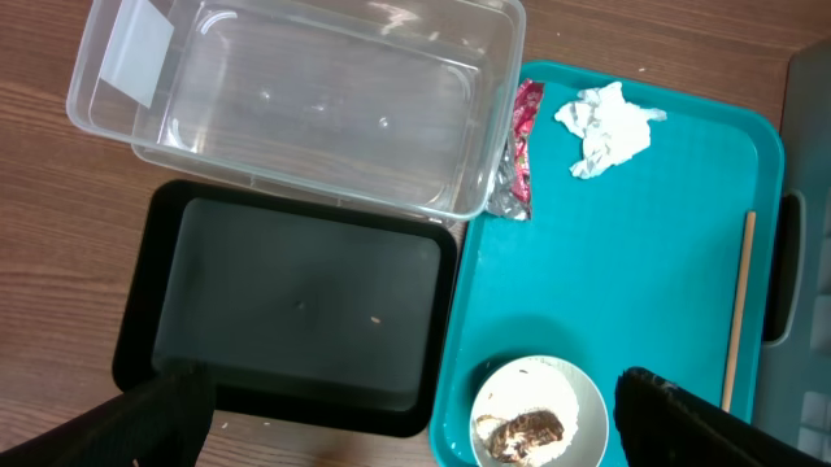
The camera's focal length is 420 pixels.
> What does the black tray at column 292, row 291 measure across?
27.6 centimeters
> Please report the distance between the lens and the teal tray at column 595, row 287.
41.7 centimeters
